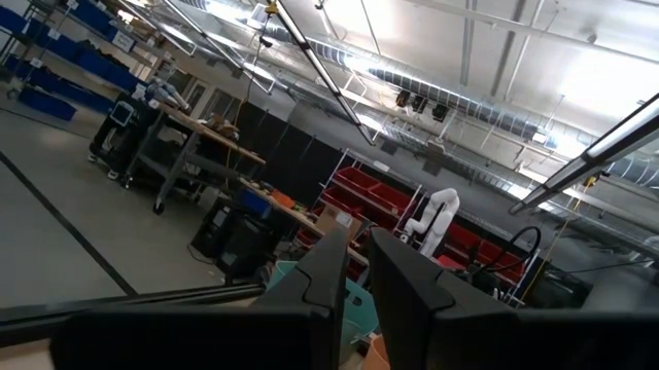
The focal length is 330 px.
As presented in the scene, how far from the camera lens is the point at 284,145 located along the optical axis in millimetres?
4491

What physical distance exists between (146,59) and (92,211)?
2.507 meters

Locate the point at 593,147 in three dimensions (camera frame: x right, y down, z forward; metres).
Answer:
(1.952, -0.303, 2.458)

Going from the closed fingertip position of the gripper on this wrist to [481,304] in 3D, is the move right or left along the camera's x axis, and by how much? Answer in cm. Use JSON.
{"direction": "right", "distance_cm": 1.7}

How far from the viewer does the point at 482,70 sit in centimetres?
304.5

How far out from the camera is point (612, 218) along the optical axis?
152.28 inches

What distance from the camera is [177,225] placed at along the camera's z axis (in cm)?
340.9

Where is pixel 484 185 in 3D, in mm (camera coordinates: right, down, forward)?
(2070, -35, 4502)

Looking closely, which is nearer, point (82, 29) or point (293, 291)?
point (293, 291)

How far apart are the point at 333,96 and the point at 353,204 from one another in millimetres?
1510

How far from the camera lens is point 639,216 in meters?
3.483

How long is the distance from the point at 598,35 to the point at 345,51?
212.8 cm

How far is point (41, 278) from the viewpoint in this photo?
1.653m

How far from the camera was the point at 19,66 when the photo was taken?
374.1cm

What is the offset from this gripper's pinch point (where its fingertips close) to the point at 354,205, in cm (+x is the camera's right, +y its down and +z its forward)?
(28.4, 19.8, 415.7)

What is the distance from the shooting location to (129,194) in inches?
136.54

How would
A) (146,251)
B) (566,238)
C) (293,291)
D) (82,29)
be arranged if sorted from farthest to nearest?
(566,238) > (82,29) > (146,251) > (293,291)

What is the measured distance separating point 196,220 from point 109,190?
93.0 cm

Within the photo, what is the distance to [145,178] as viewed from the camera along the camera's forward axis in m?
3.799

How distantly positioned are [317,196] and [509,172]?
96.65 inches

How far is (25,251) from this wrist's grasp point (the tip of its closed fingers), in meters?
2.378

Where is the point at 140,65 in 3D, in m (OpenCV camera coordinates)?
(-2.463, -1.586, 4.258)

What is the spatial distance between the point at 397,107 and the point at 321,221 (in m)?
1.863

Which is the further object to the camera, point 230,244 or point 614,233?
point 614,233

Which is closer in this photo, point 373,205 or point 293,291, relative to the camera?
point 293,291

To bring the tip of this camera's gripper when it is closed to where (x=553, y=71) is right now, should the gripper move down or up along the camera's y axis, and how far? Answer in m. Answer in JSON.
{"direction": "up", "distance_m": 0.955}

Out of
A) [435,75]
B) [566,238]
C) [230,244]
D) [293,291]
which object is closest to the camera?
[293,291]
